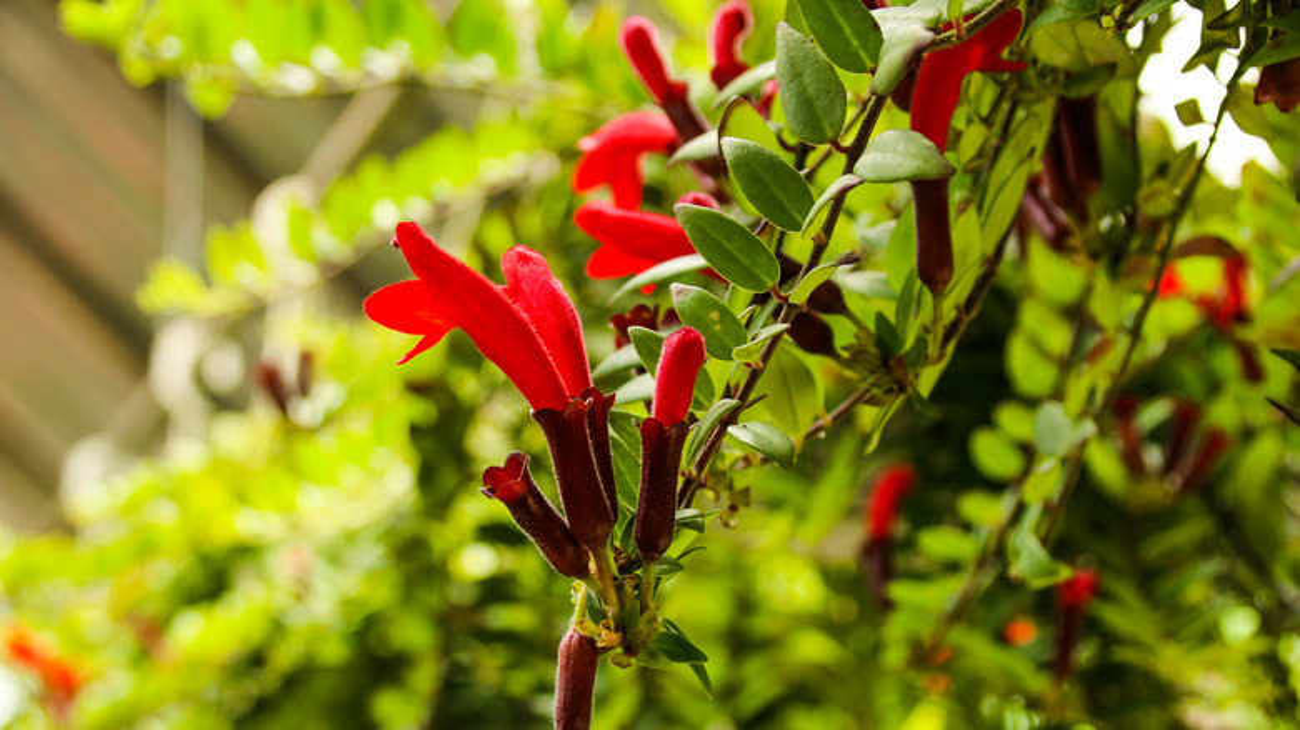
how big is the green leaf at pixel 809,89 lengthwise 2.0cm
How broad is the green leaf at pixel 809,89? 1.0cm
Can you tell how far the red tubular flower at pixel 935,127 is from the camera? 23.2cm
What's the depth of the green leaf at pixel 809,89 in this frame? 22.6cm
